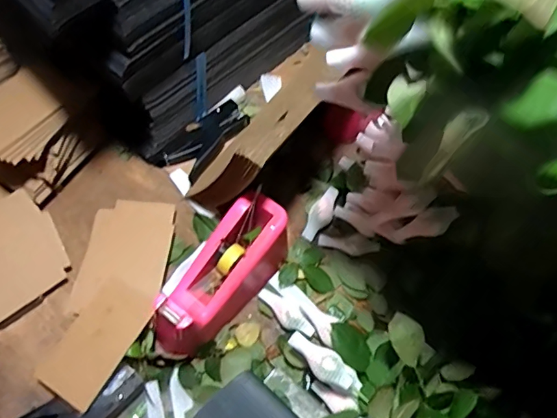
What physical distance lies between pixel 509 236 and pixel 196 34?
1.409ft

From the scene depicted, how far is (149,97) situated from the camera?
23.90 inches

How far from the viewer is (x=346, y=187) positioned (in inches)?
26.52

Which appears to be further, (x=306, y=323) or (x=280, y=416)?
(x=306, y=323)

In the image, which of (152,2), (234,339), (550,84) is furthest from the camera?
(234,339)

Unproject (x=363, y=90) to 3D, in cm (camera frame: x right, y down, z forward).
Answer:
(7.0, -9.7, 39.2)

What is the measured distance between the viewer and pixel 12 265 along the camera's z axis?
1.968 ft

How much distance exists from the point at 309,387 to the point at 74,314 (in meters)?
0.30

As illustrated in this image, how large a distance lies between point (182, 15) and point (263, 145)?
183 millimetres

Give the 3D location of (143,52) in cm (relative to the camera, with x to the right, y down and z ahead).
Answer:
(-15.0, -17.5, 53.3)

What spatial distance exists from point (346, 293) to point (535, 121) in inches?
16.51

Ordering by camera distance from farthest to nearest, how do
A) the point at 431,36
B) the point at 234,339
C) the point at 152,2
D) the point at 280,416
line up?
the point at 234,339 > the point at 152,2 > the point at 280,416 > the point at 431,36

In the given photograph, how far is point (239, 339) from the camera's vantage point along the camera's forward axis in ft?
1.90

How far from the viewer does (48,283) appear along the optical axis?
597mm

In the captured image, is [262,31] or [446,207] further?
[262,31]

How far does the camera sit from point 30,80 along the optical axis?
0.64 m

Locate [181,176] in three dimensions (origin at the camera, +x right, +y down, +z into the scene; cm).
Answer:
(-14.0, -4.7, 68.9)

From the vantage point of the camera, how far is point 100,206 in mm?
663

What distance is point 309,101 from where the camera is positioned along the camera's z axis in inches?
20.77

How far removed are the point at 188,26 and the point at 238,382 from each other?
0.40m

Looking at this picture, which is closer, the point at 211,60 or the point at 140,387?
the point at 140,387

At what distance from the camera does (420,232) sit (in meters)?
0.56

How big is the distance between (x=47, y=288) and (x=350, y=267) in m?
0.39
